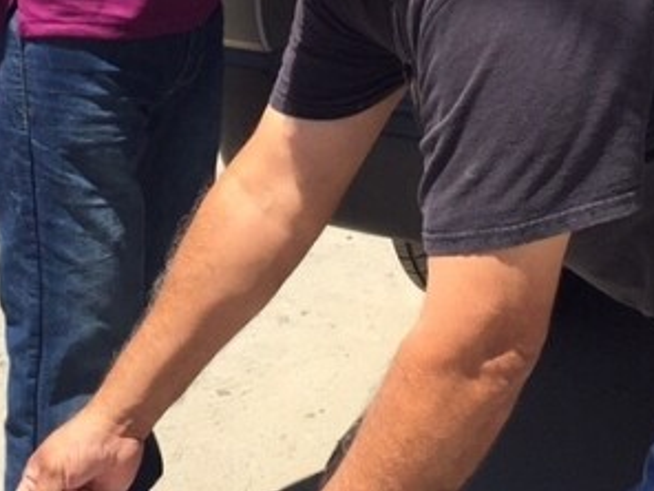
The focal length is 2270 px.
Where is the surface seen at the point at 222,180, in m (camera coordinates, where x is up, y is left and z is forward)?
(0.08, 0.13, 2.83)

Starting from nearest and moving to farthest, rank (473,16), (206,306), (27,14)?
(473,16)
(206,306)
(27,14)

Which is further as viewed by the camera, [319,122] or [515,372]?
[319,122]

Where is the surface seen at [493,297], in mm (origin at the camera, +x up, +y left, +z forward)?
(-50, -160, 2173)

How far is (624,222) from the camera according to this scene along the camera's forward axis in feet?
7.91

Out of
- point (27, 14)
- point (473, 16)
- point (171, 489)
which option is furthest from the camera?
point (171, 489)

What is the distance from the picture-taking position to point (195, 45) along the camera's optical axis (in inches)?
140

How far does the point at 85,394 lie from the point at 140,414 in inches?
34.3

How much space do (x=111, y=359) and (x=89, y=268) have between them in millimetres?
155

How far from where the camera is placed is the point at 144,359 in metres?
2.75

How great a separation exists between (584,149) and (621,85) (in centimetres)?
7

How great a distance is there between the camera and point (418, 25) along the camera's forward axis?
7.30ft

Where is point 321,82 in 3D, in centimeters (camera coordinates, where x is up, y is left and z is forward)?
(20, 1, 274)

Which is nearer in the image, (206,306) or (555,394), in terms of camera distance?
(206,306)

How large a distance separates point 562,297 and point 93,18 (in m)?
1.53

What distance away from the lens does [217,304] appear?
2756 mm

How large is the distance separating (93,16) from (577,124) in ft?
4.70

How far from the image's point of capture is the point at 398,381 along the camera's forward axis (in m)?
2.22

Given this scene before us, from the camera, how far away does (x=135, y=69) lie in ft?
11.4

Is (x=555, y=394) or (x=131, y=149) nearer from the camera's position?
(x=131, y=149)

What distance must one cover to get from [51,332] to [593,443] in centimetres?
117

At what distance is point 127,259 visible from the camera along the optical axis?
3.57 meters

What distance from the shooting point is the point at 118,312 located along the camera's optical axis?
3.58m
